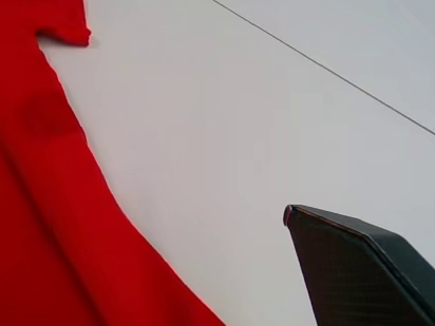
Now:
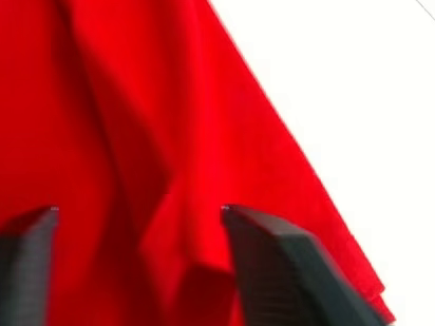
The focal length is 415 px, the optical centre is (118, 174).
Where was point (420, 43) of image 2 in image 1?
[291, 92]
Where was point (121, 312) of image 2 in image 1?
out of view
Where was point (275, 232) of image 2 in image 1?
on the gripper
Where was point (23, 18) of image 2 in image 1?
out of view
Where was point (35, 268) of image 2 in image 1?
on the gripper
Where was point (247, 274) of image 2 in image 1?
on the gripper
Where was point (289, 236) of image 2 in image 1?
on the gripper
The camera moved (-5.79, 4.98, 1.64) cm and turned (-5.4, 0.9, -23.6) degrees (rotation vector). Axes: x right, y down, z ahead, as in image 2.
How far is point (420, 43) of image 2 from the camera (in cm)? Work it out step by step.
In image 1: (291, 92)
Lens distortion: too large to triangulate
Depth ~ 24.3 cm
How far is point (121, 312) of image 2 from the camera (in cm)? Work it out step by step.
In image 1: out of view, so can't triangulate
Depth ~ 9.8 cm
